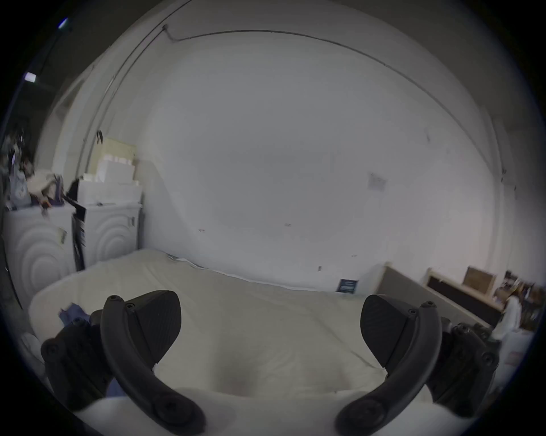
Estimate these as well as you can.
The camera sees the surface at (403, 190) at a depth of 1.162 m.
The camera sees the surface at (303, 348) at a depth of 0.538 m.
Of the surface at (304, 82) and the surface at (288, 323), the lower depth value goes to the surface at (288, 323).
From where the picture was taken, the surface at (385, 245) is about 1.194 m away.
The range offset of the surface at (177, 139) beyond the surface at (319, 313) is 0.306 m.
